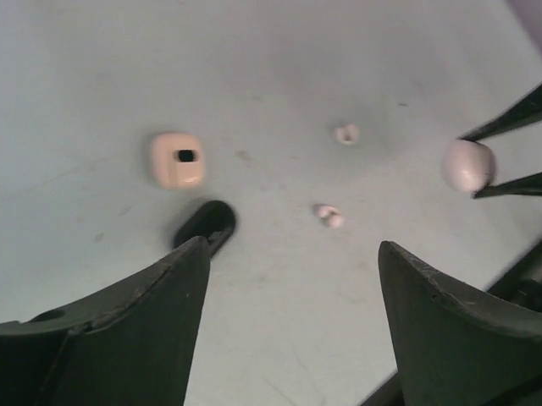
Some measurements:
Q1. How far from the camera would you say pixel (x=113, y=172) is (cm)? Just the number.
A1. 33.1

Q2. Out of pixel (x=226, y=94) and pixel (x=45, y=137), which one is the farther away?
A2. pixel (x=226, y=94)

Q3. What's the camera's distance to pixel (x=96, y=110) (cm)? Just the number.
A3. 34.3

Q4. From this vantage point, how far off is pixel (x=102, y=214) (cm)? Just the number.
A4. 31.8

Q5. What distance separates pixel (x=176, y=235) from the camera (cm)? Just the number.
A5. 31.5

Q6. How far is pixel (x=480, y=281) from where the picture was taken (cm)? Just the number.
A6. 42.5

